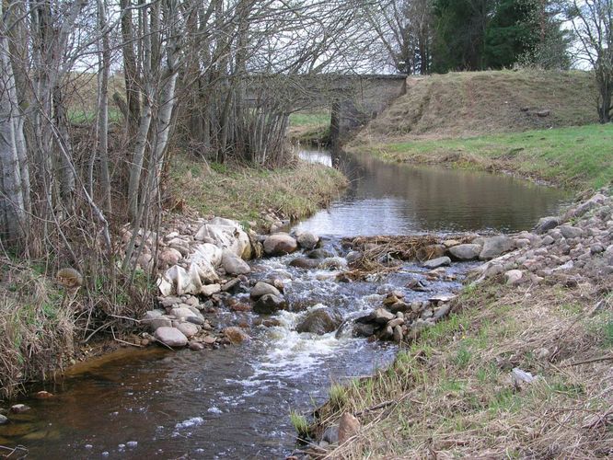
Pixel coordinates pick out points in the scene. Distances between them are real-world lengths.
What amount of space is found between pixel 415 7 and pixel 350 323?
35.0 metres

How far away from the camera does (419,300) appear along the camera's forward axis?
8141 mm

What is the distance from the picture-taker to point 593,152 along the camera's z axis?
63.4 ft

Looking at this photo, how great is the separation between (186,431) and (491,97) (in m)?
33.9

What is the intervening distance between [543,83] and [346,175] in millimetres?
19714

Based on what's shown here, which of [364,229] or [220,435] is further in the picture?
[364,229]

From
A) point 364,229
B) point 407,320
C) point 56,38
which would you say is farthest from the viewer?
point 364,229

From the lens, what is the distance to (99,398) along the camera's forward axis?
5.43 meters

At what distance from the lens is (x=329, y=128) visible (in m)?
38.8

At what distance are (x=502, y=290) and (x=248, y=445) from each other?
3662mm

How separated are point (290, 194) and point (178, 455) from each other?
1068 cm

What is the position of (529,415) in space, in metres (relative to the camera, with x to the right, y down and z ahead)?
(1.29, 1.07, 3.62)

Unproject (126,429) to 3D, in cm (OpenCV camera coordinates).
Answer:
(-141, 156, 489)

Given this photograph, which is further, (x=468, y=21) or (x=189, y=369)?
(x=468, y=21)

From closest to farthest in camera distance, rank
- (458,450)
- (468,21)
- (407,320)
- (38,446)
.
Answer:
(458,450), (38,446), (407,320), (468,21)

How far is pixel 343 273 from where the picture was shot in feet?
30.8

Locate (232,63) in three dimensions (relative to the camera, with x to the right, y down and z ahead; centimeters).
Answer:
(-163, -366, 1378)

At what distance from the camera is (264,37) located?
9.74 meters

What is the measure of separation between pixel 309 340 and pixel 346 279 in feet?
7.64

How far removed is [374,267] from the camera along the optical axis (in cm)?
975

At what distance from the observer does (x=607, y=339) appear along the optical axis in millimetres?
4402

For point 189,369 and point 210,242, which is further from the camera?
point 210,242

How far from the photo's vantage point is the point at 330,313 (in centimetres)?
764
